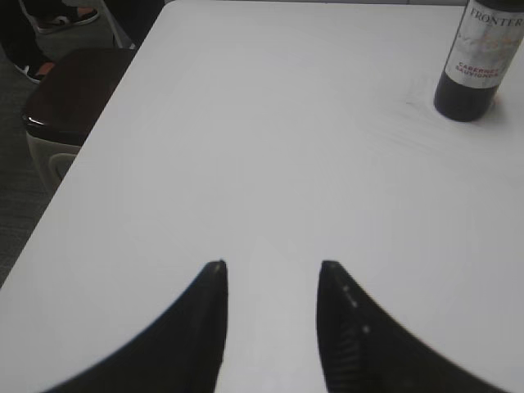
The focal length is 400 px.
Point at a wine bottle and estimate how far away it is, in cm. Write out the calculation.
Pixel: (490, 33)
Endpoints: (452, 47), (507, 66)
Size in pixels = sqrt((507 - 452)^2 + (66 - 47)^2) = 58 px
Real size: about 5.5 cm
Distance = focal length * real size / size in pixels = 400 * 5.5 / 58 = 37.9 cm
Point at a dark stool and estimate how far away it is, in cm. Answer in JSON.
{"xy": [60, 114], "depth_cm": 81.2}
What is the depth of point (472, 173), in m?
0.400
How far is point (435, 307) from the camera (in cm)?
31.8
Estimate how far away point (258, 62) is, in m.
0.538
